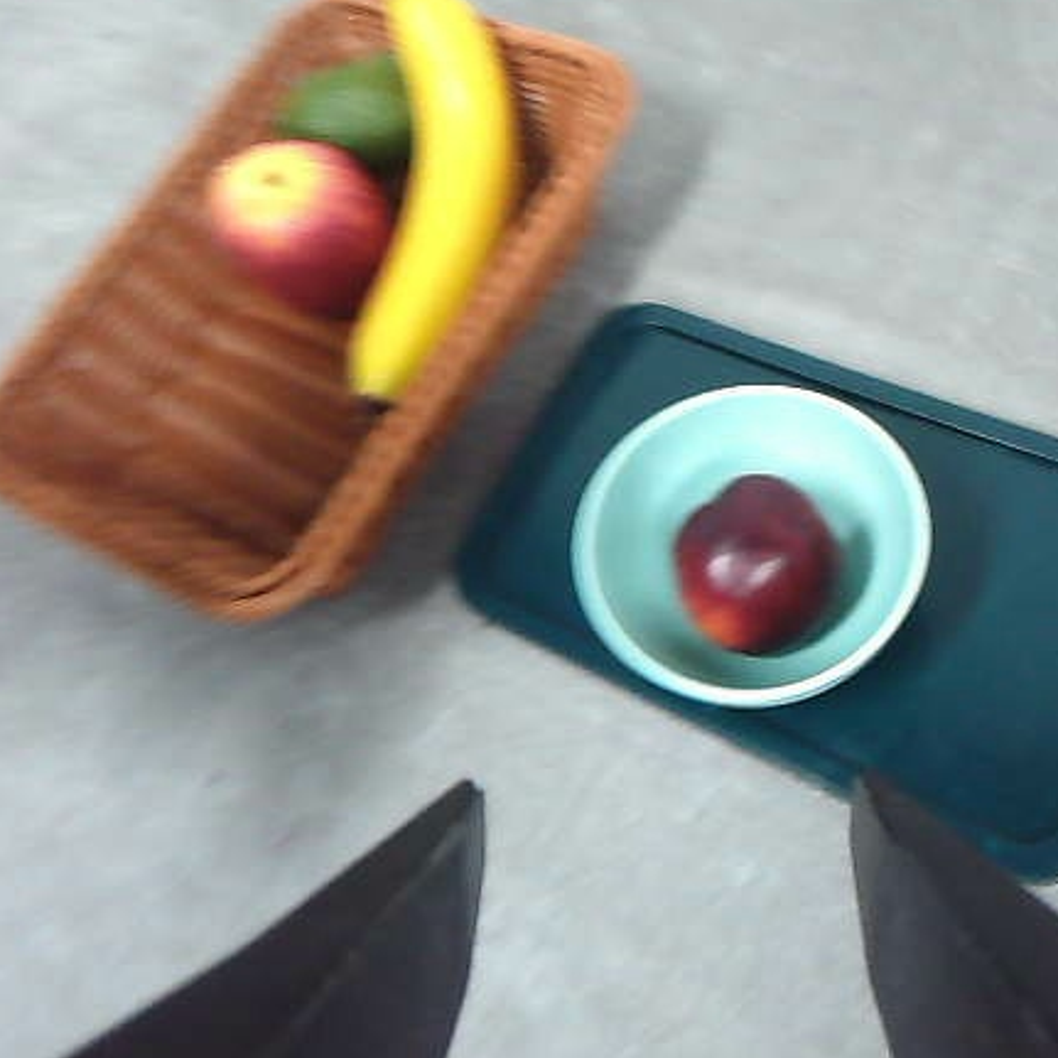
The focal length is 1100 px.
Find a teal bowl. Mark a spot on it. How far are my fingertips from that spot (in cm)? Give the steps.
Where the fingertips would meet: at (671, 815), depth ≈ 12.3 cm
Teal bowl: at (865, 489), depth ≈ 40.9 cm
Ahead = object depth - fingertip depth = 40.9 - 12.3 = 28.6 cm
Right of the fingertips ≈ 7.4 cm
Down from the fingertips ≈ -5.2 cm
Total distance = √(ahead² + right² + down²) = √(28.6² + 7.4² + (-5.2)²) = 30.0 cm
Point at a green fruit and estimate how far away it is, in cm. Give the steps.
Pixel: (352, 109)
Edge pixels: (301, 81), (411, 125)
Span in pixels = √((411 - 301)² + (125 - 81)²) = 118 px
Actual span ≈ 5.5 cm
Depth = focal length · actual span / span in pixels = 1100 · 5.5 / 118 = 51.3 cm
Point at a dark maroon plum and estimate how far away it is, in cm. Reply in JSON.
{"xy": [754, 560], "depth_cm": 37.4}
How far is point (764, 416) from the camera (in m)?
0.422
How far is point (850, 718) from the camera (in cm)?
40.6
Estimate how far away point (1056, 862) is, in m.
0.369
